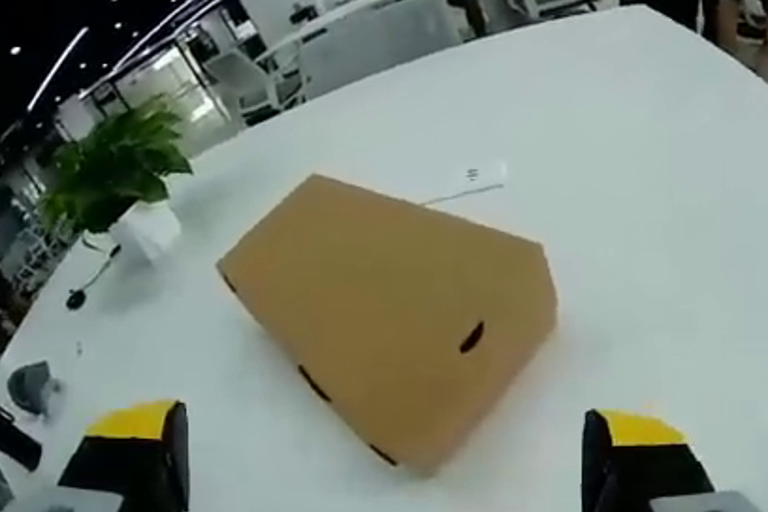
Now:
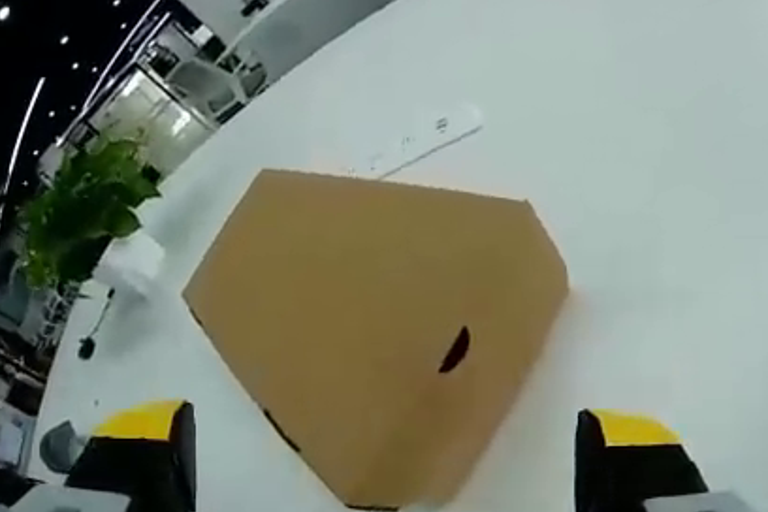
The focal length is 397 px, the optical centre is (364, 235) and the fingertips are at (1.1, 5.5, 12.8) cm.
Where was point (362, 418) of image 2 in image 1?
[386, 381]
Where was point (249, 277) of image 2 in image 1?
[291, 261]
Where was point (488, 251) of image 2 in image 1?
[505, 273]
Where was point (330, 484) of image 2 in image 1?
[355, 430]
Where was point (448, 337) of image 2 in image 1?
[466, 327]
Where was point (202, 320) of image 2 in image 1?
[237, 289]
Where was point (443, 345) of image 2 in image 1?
[459, 335]
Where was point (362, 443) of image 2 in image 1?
[384, 399]
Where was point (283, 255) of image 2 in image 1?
[327, 248]
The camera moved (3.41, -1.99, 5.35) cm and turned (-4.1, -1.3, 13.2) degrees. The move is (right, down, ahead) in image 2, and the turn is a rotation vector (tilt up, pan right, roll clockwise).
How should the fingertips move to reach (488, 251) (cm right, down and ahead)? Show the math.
Match in image 1: (505, 273)
Lens distortion: small
With the camera's turn undone = (505, 273) rotated by (4.1, 1.3, -13.2) degrees = (517, 211)
Disparity in y = 211 - 251 = -40 px
Pixels from centre = 211 - 235 = -24 px
Depth = (focal length × move down - pixels from centre × move ahead) / disparity = (397 × (-1.99) - (-24) × 5.35) / (-40) = (-790.03 - (-128.4)) / (-40) = -661.63 / (-40) = 16.5 cm
Right of the camera ≈ 5.4 cm
Down from the camera ≈ 0.7 cm
Offset = (right, down, depth) - fingertips = (5.4, 0.7, 16.5) - (1.1, 5.5, 12.8) = (4.3, -4.8, 3.7) cm
Would closing now pinch that exact spot? no
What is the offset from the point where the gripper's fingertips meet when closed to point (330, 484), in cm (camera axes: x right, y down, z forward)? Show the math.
Match in image 1: (355, 430)
Lens distortion: too large to triangulate
Estimated depth ≈ 14.3 cm
Right of the camera ≈ -1.4 cm
Down from the camera ≈ 10.5 cm
Offset = (right, down, depth) - fingertips = (-1.4, 10.5, 14.3) - (1.1, 5.5, 12.8) = (-2.5, 5.0, 1.5) cm
Would closing now pinch that exact spot? no
